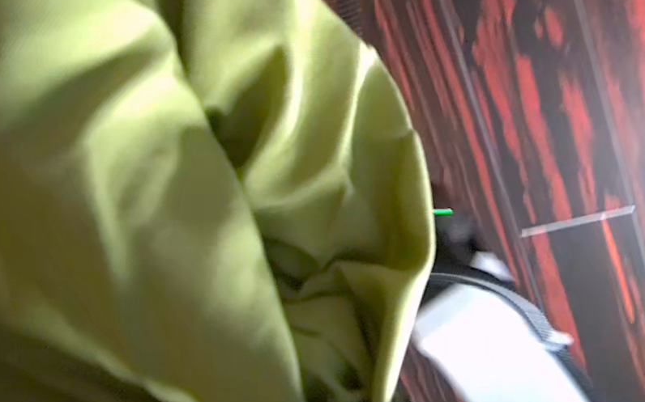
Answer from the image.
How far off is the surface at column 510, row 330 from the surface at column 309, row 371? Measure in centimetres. 26.0 cm.
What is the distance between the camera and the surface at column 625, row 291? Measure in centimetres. 54.5 cm.
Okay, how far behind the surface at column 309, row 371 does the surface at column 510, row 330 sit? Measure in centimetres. 23.1 cm.
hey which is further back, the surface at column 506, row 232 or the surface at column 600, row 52 The surface at column 506, row 232.
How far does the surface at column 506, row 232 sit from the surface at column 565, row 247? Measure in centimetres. 5.8 cm.
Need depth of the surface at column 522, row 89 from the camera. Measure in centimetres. 48.6 cm.
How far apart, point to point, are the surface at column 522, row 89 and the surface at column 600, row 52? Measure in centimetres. 7.3 cm.
